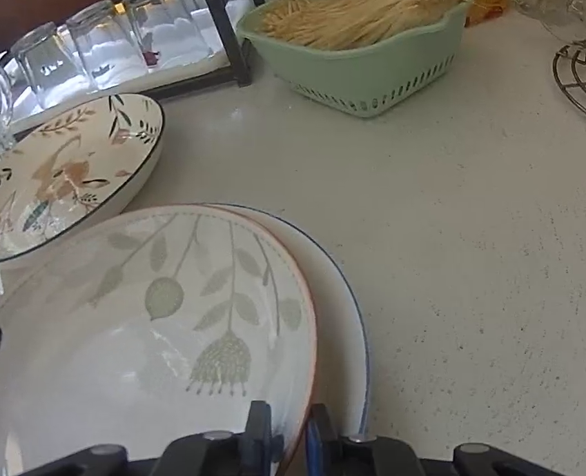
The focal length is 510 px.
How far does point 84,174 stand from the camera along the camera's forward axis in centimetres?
36.5

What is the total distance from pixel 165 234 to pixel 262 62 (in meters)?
0.258

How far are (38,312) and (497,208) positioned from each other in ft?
0.756

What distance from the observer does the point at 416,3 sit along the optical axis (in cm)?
26.8

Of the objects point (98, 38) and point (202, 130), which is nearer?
point (202, 130)

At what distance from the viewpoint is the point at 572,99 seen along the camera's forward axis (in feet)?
0.946

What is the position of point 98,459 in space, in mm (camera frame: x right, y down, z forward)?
(-33, 37, 77)

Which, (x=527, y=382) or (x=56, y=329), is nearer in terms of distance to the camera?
(x=527, y=382)

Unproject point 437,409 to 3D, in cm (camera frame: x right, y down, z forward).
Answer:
(5.8, 6.6, 18.7)

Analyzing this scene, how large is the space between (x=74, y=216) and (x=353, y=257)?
0.197 metres

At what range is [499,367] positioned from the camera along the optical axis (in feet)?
0.631

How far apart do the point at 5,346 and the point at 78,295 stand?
42mm

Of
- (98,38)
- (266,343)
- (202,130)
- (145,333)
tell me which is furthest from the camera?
(98,38)

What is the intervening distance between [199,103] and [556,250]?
0.969 feet

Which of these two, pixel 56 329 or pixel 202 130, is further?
pixel 202 130

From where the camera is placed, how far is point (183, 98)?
16.55 inches

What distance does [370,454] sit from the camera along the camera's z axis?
0.295 feet

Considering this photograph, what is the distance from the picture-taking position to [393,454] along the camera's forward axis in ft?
0.283

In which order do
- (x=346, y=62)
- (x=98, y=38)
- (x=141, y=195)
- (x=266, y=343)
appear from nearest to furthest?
(x=266, y=343)
(x=346, y=62)
(x=141, y=195)
(x=98, y=38)

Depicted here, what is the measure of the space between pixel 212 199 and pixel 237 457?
23.3cm

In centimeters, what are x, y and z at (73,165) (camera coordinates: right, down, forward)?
(-17.5, -6.1, 38.3)

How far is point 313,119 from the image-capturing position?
1.130ft

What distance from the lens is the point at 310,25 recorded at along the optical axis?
329 millimetres
